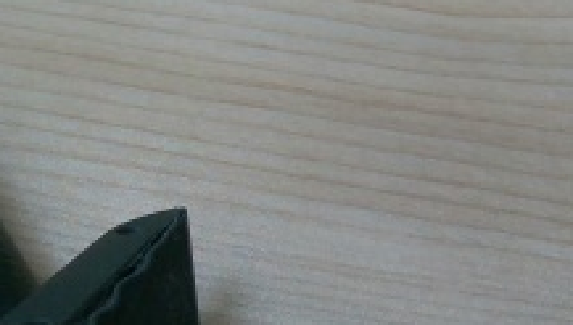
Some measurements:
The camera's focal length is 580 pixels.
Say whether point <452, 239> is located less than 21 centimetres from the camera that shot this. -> yes
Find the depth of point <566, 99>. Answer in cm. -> 11 centimetres
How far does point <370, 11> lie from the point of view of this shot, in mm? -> 136 millimetres
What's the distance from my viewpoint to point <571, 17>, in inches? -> 5 inches
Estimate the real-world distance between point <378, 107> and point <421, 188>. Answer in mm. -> 22 millimetres
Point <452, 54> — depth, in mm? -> 126 millimetres
